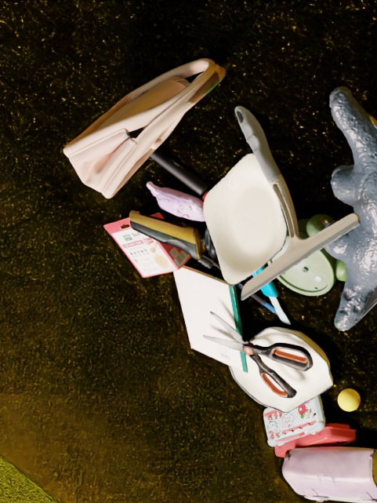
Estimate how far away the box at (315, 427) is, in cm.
144.2
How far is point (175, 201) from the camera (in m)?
1.164
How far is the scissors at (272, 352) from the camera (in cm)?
130.8
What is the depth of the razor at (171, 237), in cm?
121.0
